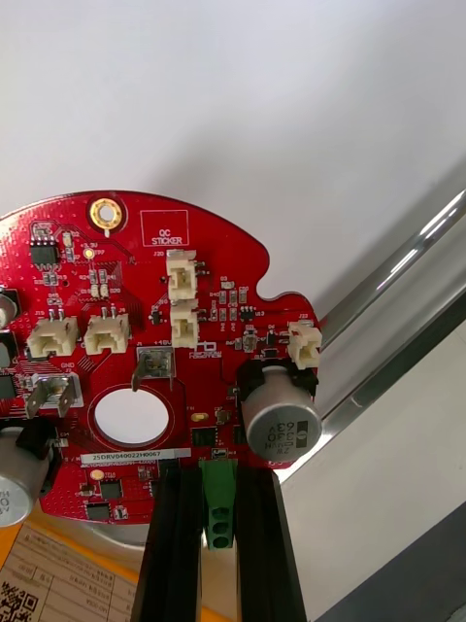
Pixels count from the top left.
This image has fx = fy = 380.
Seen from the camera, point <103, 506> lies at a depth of 4.5in.
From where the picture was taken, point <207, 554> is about 8.2in away.
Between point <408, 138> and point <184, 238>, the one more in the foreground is point <184, 238>.
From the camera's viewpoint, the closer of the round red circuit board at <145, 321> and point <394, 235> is the round red circuit board at <145, 321>.
